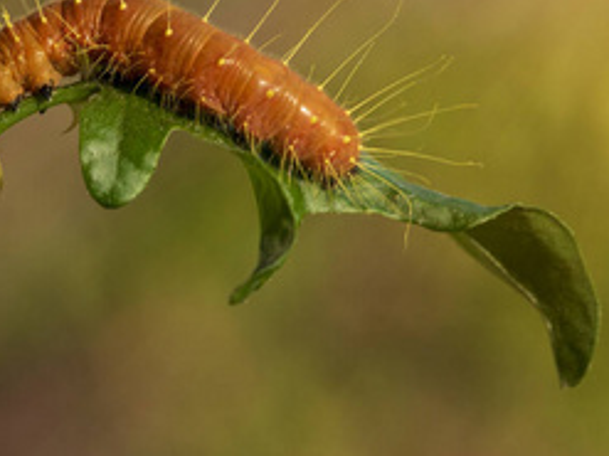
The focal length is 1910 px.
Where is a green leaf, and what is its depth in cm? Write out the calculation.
Pixel: (366, 193)
Edge pixels: (80, 129), (592, 292)
Apparent span = sqrt((592 - 80)^2 + (292 - 129)^2) = 537 px
Physical span: about 3.6 cm
Distance = focal length * physical span / apparent span = 1910 * 3.6 / 537 = 12.8 cm
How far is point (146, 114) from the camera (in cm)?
13.3
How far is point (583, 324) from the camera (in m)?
0.13
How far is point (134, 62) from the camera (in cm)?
14.1
